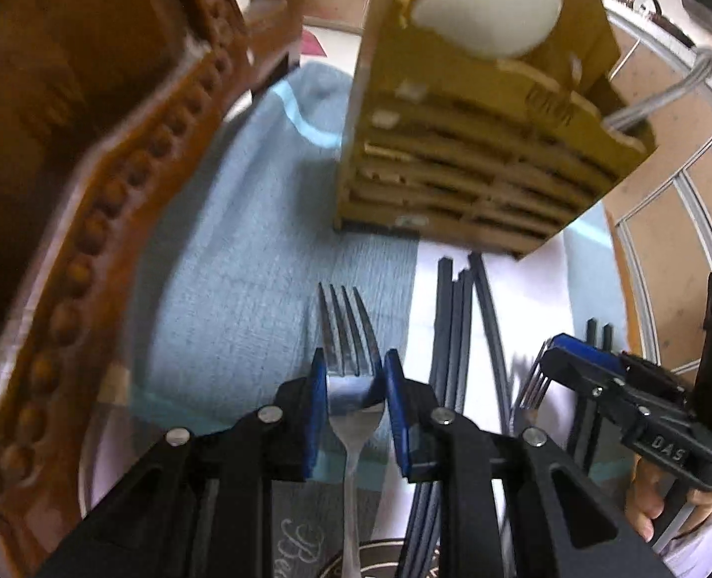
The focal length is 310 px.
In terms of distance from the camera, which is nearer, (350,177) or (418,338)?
(350,177)

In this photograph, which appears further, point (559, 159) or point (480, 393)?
point (480, 393)

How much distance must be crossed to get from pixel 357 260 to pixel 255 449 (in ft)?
0.41

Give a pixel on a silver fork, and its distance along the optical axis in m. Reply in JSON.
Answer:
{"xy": [347, 322], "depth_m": 0.138}

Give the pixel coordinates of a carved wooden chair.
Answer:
(80, 162)

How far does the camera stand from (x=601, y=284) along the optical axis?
0.20 m

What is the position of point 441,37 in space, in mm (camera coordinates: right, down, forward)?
(26, -75, 66)

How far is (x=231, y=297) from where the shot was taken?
0.15 meters

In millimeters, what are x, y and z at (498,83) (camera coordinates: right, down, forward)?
(49, -69, 78)

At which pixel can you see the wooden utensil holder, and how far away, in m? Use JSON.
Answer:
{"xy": [479, 152], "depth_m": 0.114}

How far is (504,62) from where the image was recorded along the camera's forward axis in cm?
7.0

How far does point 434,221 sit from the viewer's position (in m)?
0.16

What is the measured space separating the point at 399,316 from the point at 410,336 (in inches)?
0.50

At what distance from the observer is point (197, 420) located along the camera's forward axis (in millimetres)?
121

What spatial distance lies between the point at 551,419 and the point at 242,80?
10.39 inches

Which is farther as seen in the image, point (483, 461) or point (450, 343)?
point (450, 343)

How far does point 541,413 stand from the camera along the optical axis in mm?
155

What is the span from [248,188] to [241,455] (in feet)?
0.50

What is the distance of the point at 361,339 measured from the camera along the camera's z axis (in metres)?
0.13

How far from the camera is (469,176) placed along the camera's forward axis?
13.0 cm
